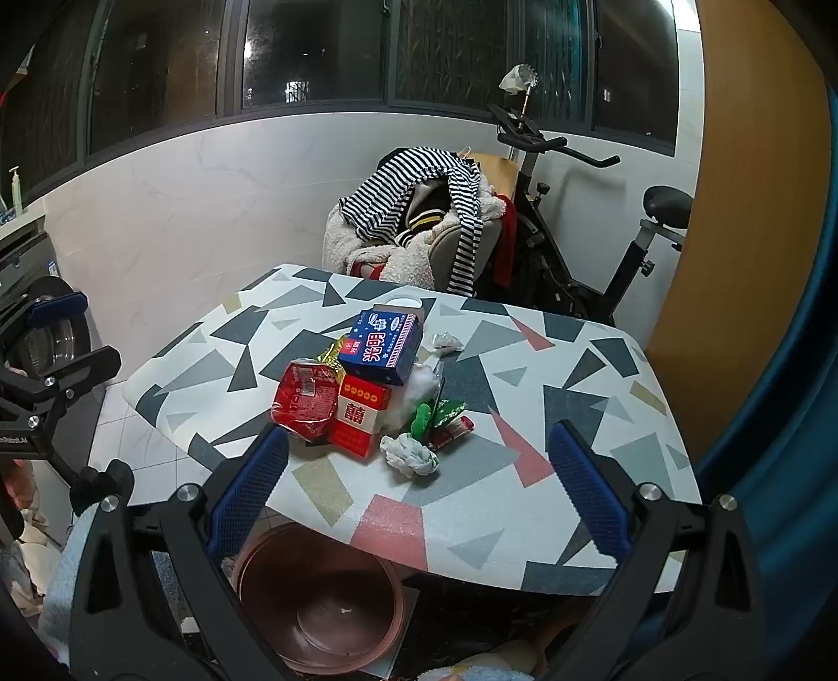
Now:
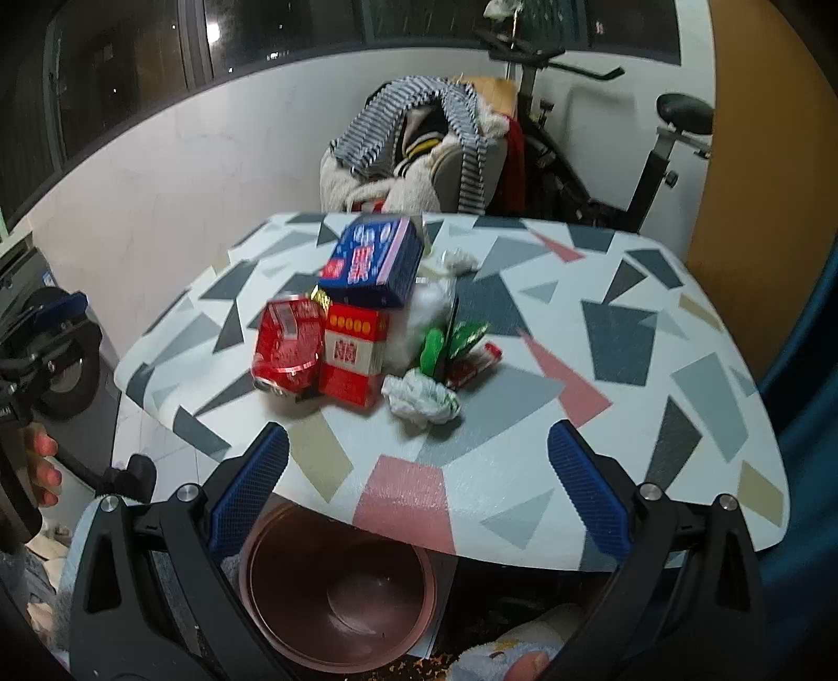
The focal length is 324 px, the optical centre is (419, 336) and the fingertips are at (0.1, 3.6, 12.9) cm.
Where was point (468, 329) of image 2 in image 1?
[450, 405]
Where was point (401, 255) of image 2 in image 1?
[406, 345]
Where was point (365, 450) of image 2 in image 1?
[363, 489]
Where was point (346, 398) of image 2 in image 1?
[350, 448]
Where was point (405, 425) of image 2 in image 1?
[395, 474]
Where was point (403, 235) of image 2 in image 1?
[409, 328]
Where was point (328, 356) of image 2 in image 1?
[339, 414]
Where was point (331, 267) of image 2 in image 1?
[348, 345]
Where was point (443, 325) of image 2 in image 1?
[431, 400]
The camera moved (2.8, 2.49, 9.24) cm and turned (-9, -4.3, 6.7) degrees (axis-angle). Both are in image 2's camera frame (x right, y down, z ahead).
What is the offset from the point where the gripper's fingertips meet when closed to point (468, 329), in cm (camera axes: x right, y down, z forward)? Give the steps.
Match in image 1: (450, 405)
Lens distortion: too large to triangulate
Estimated depth ≈ 31.1 cm
Right of the camera = (x - centre x) · depth / focal length = (468 - 419) · 31.1 / 324 = 4.7 cm
Down from the camera = (y - centre y) · depth / focal length = (329 - 336) · 31.1 / 324 = -0.7 cm
Offset = (right, down, depth) - fingertips = (4.7, -0.7, 31.1) - (0.1, 3.6, 12.9) = (4.6, -4.3, 18.2) cm
Would the fingertips close on that exact spot? no
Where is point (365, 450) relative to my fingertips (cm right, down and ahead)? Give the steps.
Match in image 1: (363, 489)
Lens distortion: small
Without the rotation = (363, 489) rotated by (9, 4.3, -6.7) degrees = (404, 433)
Disparity in x = 404 - 365 = 39 px
Pixels from centre = 404 - 419 = -15 px
Depth = (focal length · move right - pixels from centre · move ahead) / disparity = (324 · 2.8 - (-15) · 9.24) / 39 = (907.2 - (-138.6)) / 39 = 1045.8 / 39 = 26.8 cm
Right of the camera ≈ -4.7 cm
Down from the camera ≈ 10.0 cm
Offset = (right, down, depth) - fingertips = (-4.7, 10.0, 26.8) - (0.1, 3.6, 12.9) = (-4.8, 6.4, 13.9) cm
Would the fingertips close on that exact spot? no
